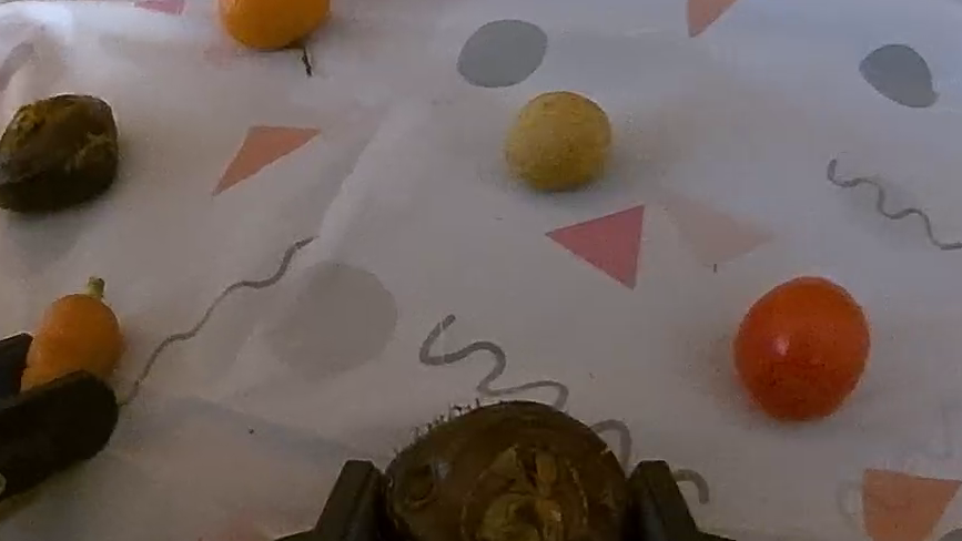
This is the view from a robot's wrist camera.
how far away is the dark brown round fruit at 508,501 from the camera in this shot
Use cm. 9.9 centimetres
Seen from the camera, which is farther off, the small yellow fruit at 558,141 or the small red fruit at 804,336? the small yellow fruit
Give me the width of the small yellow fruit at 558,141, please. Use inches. 1.0 inches
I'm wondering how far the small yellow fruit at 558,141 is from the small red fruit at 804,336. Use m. 0.078 metres
